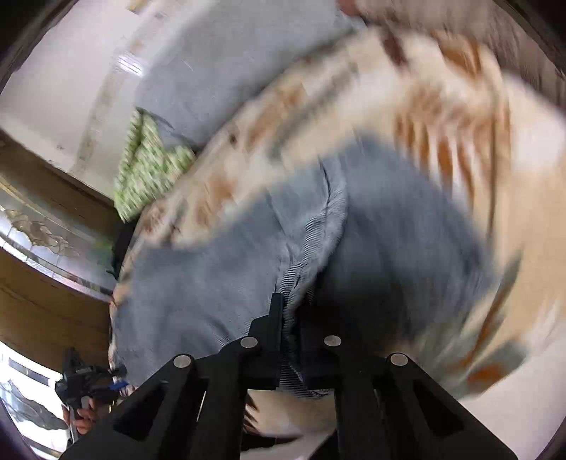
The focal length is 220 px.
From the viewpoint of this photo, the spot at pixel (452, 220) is 10.9 centimeters away.
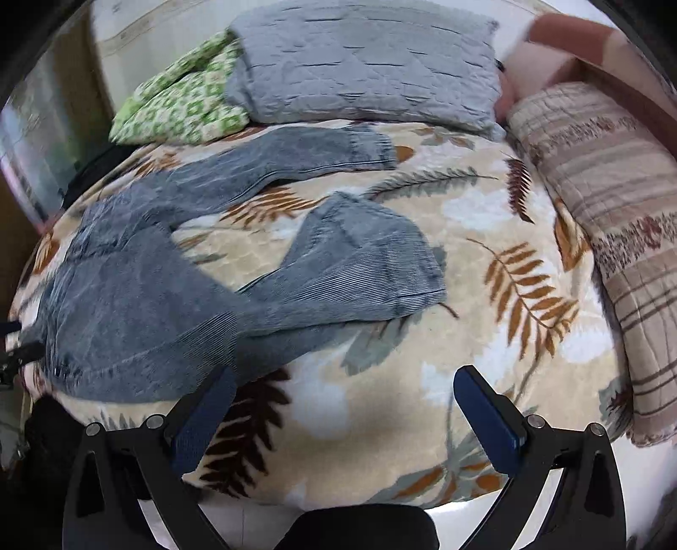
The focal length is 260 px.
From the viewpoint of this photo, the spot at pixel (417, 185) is 34.0 centimeters away.
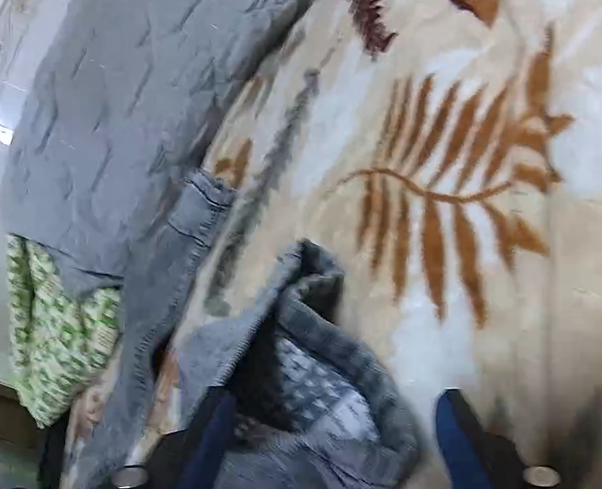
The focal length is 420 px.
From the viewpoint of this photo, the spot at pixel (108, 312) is 64.0 centimeters away.
